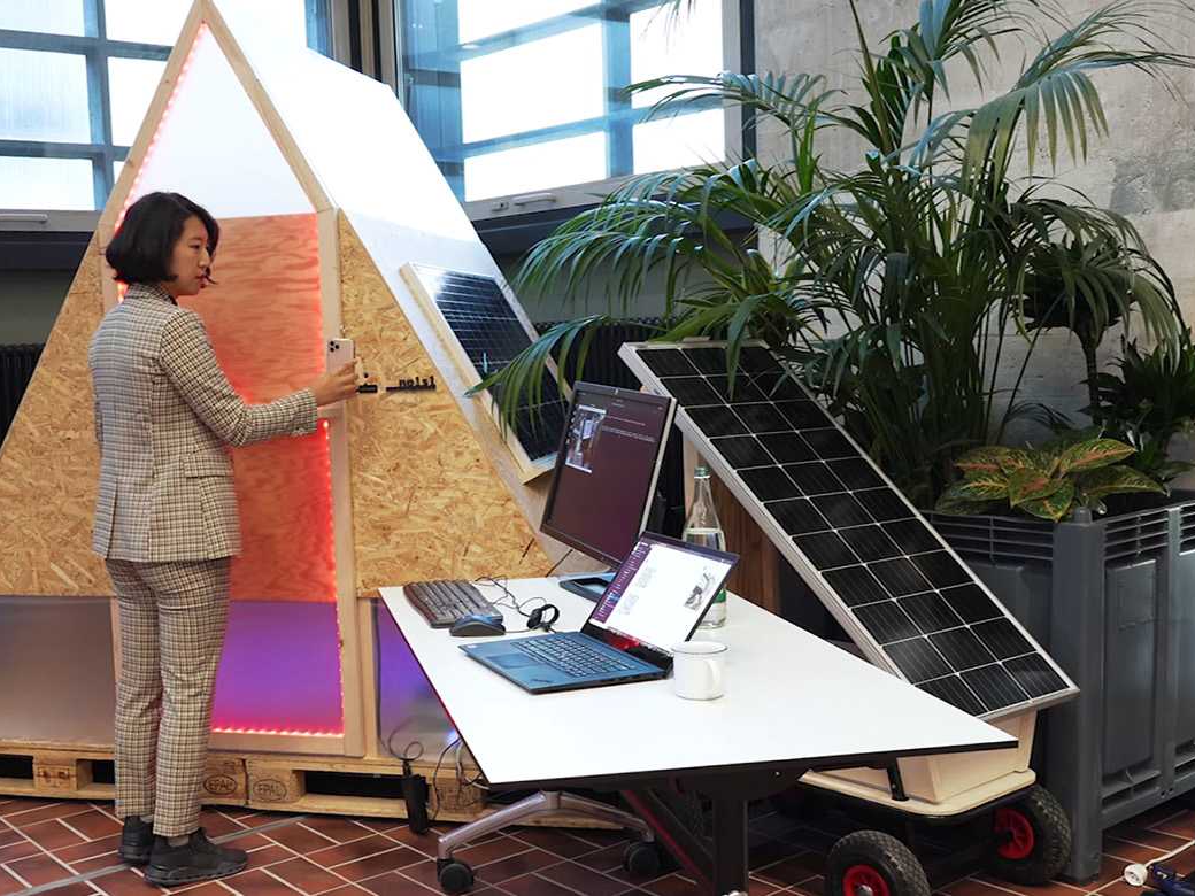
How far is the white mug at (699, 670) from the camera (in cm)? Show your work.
Edges: (699, 640), (699, 701)
Physical size ≈ 10.3 cm
Apparent size = 701 − 640 = 61 px
Focal length ≈ 1260 px
Distance from the camera = focal length × physical size / apparent size = 1260 × 10.3 / 61 = 212.8 cm
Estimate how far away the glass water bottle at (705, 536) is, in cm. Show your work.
Edges: (694, 470), (725, 622)
Physical size ≈ 32.3 cm
Apparent size = √((725 − 694)² + (622 − 470)²) = 155 px
Distance from the camera = focal length × physical size / apparent size = 1260 × 32.3 / 155 = 262.6 cm
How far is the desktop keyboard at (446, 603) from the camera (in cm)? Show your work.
Edges: (402, 586), (501, 618)
Physical size ≈ 23.8 cm
Apparent size = √((501 − 402)² + (618 − 586)²) = 104 px
Distance from the camera = focal length × physical size / apparent size = 1260 × 23.8 / 104 = 288.3 cm
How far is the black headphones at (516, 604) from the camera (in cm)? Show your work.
Edges: (475, 582), (555, 626)
Physical size ≈ 19.2 cm
Apparent size = √((555 − 475)² + (626 − 582)²) = 91 px
Distance from the camera = focal length × physical size / apparent size = 1260 × 19.2 / 91 = 265.8 cm
